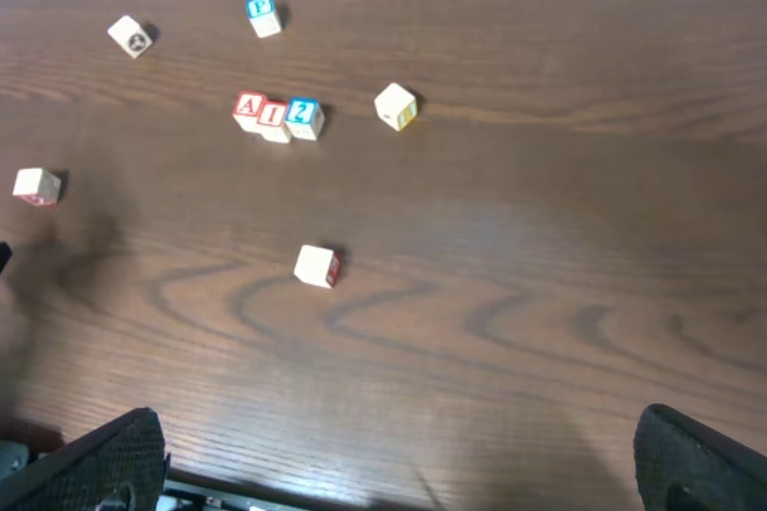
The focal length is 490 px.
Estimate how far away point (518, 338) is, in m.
0.434
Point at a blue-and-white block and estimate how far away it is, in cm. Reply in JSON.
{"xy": [268, 29], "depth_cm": 57.2}
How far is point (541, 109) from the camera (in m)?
0.502
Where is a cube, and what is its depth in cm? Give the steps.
Position in the image: (393, 102)
Endpoints: (383, 92), (410, 120)
Apparent size = √((410 - 383)² + (120 - 92)²) = 39 px
True size ≈ 3.9 cm
Depth = focal length × true size / apparent size = 490 × 3.9 / 39 = 49.0 cm
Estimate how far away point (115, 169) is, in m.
0.550
